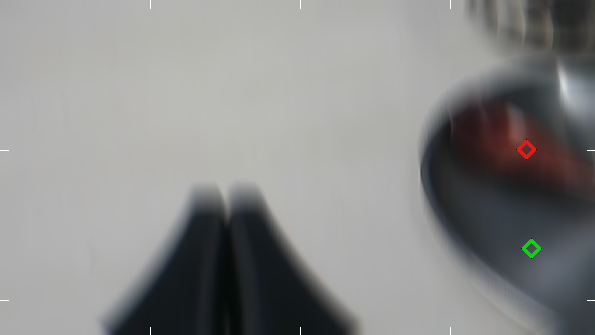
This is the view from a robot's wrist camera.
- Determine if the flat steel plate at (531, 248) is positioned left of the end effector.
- nope
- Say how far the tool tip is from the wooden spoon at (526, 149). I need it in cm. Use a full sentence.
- From the fingertips, the distance to the wooden spoon at (526, 149) comes to 29.2 cm.
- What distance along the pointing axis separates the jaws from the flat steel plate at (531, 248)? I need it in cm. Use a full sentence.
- Depth-wise, along the approach, the flat steel plate at (531, 248) lies in front of the fingers by 16.2 cm.
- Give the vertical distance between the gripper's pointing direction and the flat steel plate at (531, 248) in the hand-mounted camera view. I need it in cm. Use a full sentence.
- The vertical component of the flat steel plate at (531, 248)'s offset from the gripper axis, in the wrist image, is 11.5 cm down.
